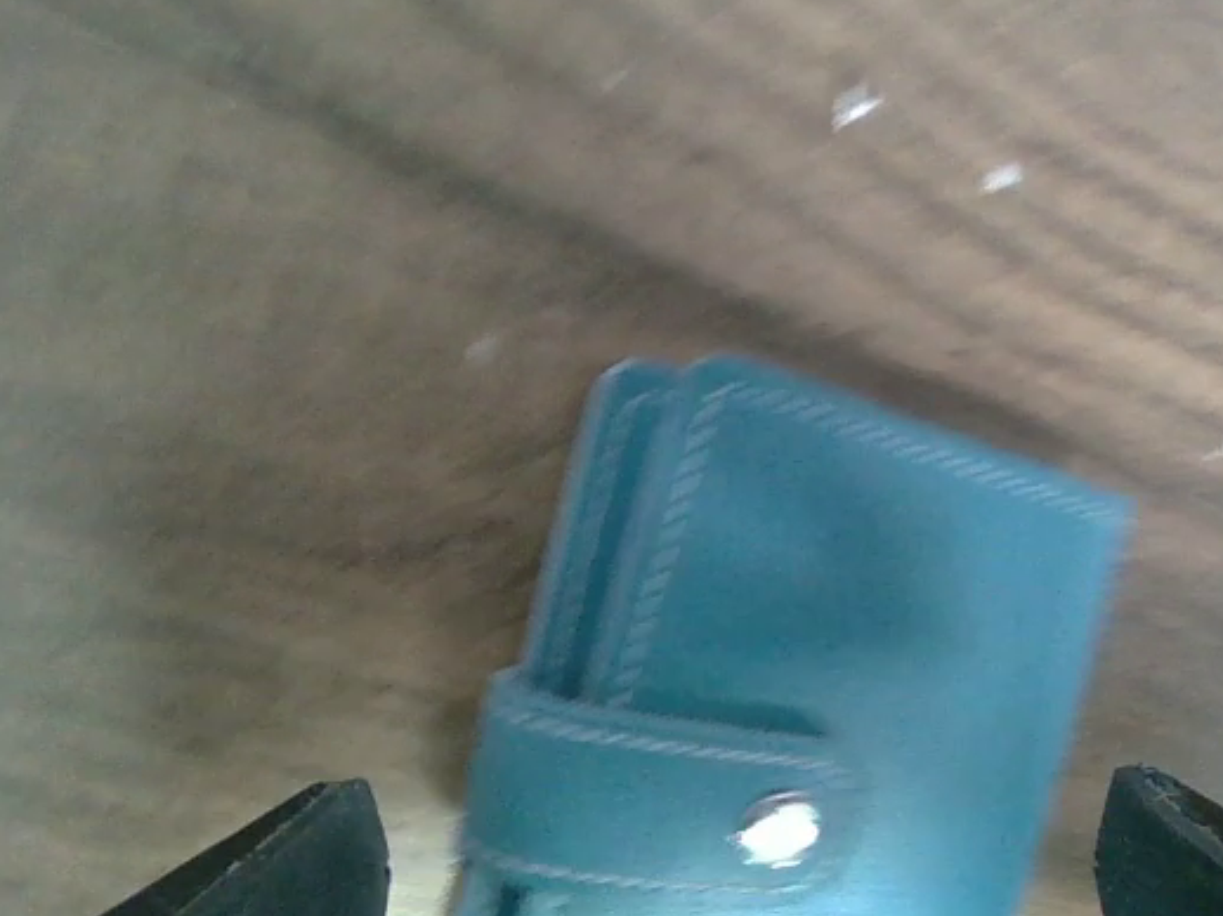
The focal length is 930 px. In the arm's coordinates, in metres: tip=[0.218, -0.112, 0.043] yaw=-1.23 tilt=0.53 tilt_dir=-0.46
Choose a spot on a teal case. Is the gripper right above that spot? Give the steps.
Teal case: pixel (799, 631)
Spot straight below the gripper: (695, 783)
Gap right in the picture ≈ 0.015 m
Gap up in the picture ≈ 0.017 m
Picture right, in the arm's axes = (cos(yaw), sin(yaw)) = (cos(-1.23), sin(-1.23)) = (0.334, -0.942)
Picture up, in the arm's axes = (-sin(yaw), cos(yaw)) = (0.942, 0.334)
Move = gap right × picture right + gap up × picture up = 0.015 × (0.334, -0.942) + 0.017 × (0.942, 0.334) = (0.021, -0.008) m
Goal = tip + move = (0.218, -0.112) + (0.021, -0.008) = (0.239, -0.120) m
Length of the move = √(0.021² + (-0.008)²) = 0.022 m
Lined up (within 0.02 m)? 0.022 ≥ 0.02, so no
